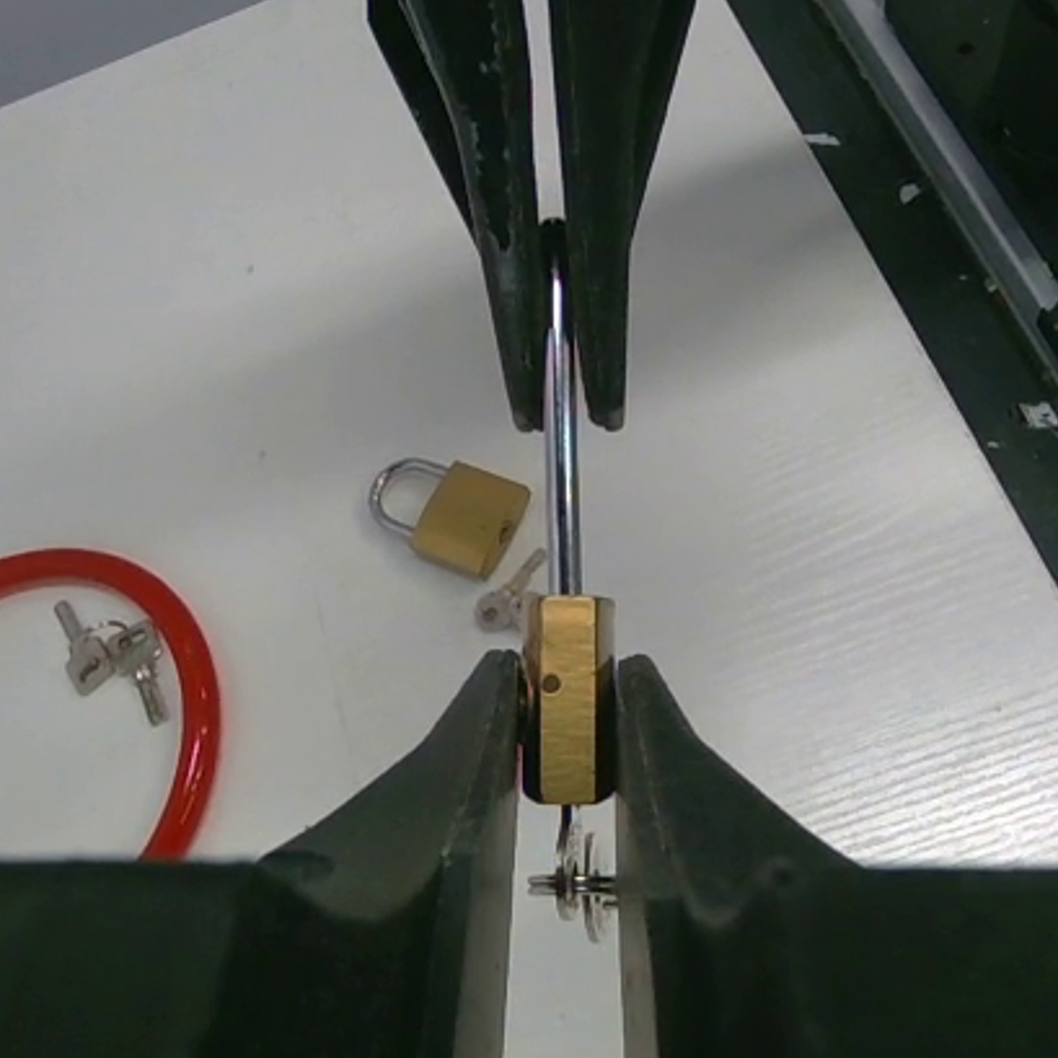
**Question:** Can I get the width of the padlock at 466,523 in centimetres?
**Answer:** 3.6

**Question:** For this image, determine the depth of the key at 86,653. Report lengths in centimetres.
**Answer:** 37.1

